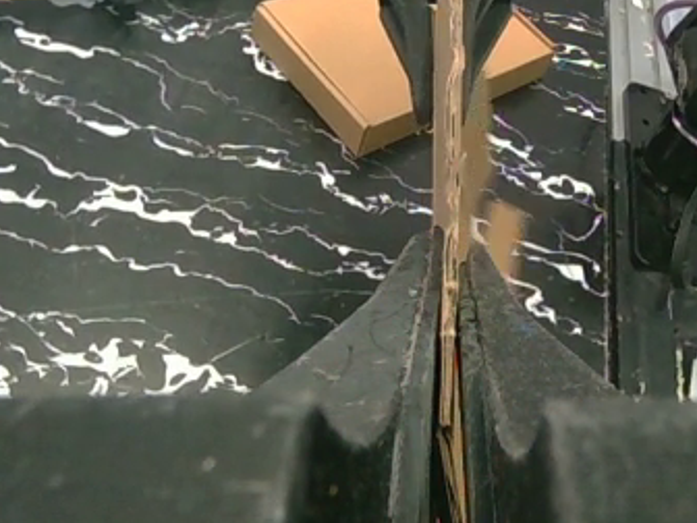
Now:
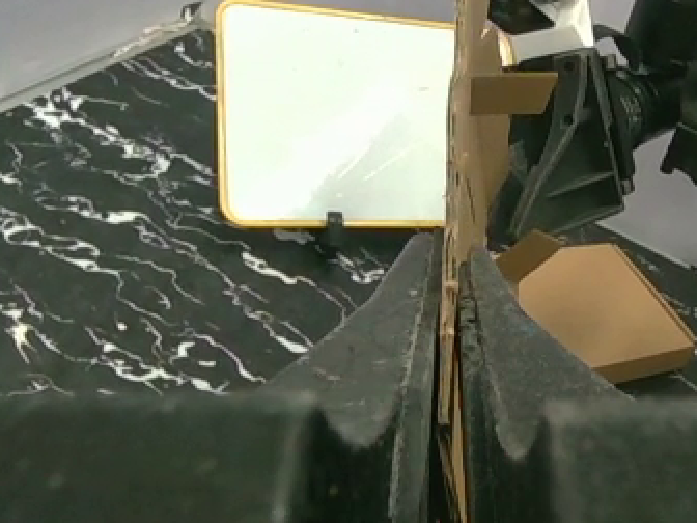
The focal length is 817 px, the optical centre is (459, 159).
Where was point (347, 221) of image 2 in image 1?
out of view
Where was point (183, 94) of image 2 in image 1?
out of view
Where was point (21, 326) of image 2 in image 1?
out of view
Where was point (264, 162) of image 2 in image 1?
out of view
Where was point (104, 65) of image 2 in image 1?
out of view
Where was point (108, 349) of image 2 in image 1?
out of view
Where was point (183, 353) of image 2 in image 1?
out of view
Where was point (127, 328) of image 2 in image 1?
out of view
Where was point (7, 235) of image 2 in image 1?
out of view
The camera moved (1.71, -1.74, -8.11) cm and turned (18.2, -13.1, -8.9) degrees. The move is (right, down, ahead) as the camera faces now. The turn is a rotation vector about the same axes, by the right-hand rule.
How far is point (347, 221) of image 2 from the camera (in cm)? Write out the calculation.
In image 1: out of view, so can't triangulate
Depth ≈ 70.4 cm
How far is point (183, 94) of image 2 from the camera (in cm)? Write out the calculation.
In image 1: out of view, so can't triangulate
Depth ≈ 84.8 cm
